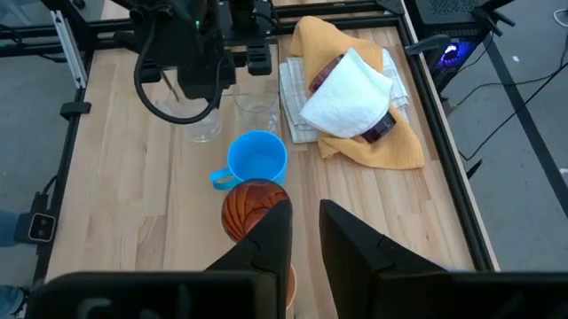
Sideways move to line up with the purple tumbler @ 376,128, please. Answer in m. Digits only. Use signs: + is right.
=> 0.161
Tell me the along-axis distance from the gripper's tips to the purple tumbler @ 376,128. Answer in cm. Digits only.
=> 40.4
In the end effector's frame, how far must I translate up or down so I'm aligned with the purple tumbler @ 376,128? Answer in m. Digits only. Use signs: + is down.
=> 0.070
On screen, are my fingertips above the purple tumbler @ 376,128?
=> no
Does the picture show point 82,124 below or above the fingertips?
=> above
